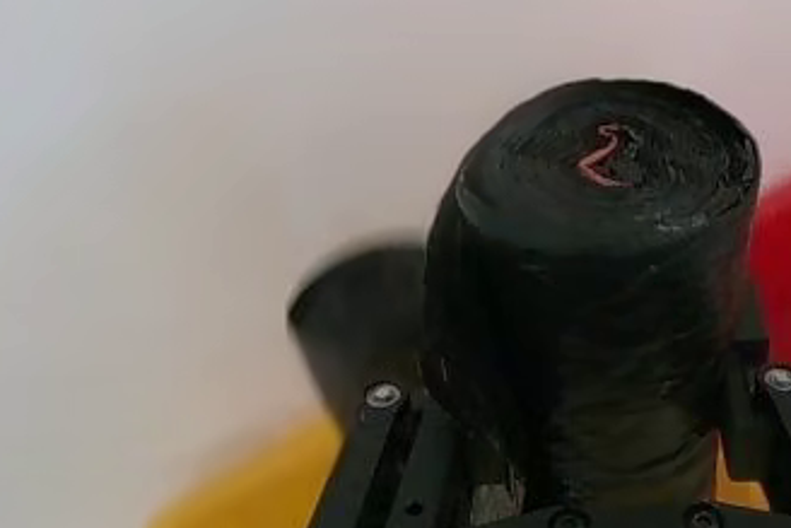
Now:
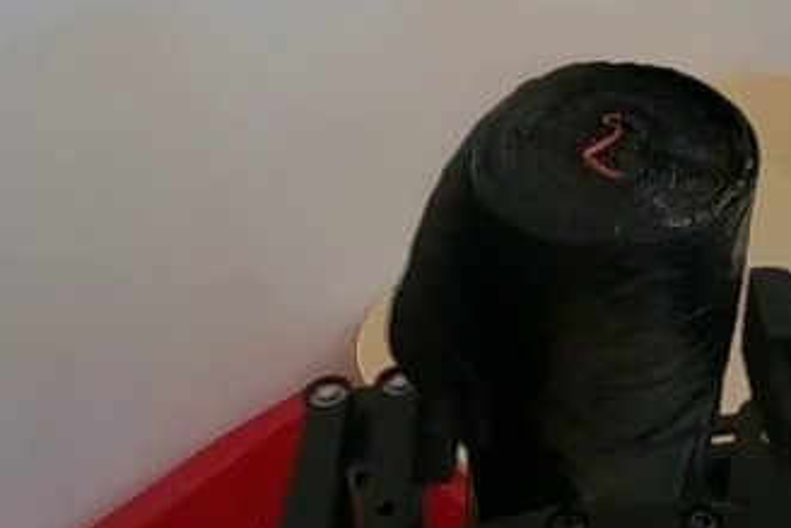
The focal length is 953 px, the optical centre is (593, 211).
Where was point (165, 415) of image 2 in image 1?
out of view
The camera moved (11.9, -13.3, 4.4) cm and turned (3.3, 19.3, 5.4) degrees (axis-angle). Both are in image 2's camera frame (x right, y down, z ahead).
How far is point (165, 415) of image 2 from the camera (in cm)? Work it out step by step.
Same point in image 1: out of view, so can't triangulate
Depth by eye: about 37.9 cm
